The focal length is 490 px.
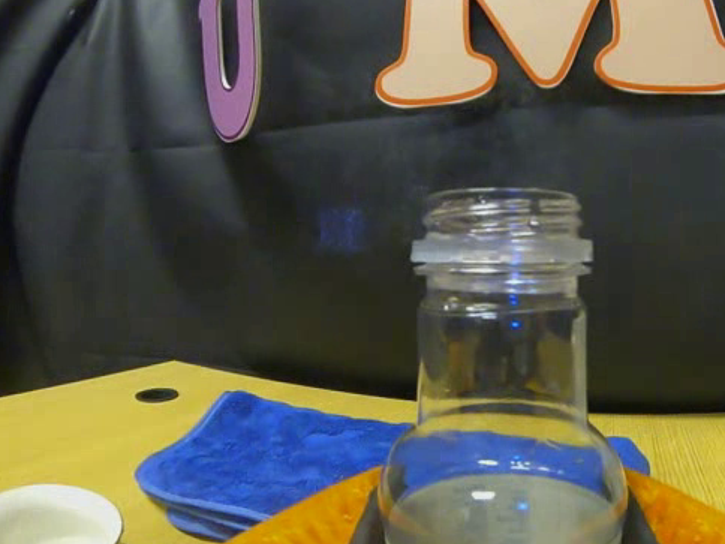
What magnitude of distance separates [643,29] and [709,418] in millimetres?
446

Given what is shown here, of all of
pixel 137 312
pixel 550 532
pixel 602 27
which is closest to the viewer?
pixel 550 532

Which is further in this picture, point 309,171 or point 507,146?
point 309,171

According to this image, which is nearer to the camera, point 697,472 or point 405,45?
point 697,472

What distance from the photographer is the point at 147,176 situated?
700 millimetres

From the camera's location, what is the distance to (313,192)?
0.530 metres

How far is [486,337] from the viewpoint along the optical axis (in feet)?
0.288

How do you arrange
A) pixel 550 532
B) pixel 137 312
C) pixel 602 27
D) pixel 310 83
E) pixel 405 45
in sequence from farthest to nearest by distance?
1. pixel 137 312
2. pixel 310 83
3. pixel 405 45
4. pixel 602 27
5. pixel 550 532

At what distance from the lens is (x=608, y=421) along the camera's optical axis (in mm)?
406

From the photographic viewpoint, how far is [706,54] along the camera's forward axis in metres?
0.301

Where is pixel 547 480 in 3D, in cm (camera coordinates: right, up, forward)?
(3.5, -4.9, 8.4)

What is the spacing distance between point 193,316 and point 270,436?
1.233ft

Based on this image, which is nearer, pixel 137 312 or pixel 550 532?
pixel 550 532

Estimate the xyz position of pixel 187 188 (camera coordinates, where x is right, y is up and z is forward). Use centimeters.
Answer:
(-25.9, 13.0, 64.7)

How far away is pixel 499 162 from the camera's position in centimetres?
41.5

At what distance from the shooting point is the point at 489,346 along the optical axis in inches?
3.46

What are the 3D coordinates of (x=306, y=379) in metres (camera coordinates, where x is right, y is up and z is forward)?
(-0.079, -0.157, 0.611)

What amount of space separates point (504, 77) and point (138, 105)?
24.54 inches

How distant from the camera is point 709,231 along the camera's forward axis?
12.95 inches

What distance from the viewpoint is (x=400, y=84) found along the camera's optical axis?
447mm

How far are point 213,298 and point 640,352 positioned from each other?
0.543m

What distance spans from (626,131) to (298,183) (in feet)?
1.167

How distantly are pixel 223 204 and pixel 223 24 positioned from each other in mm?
284
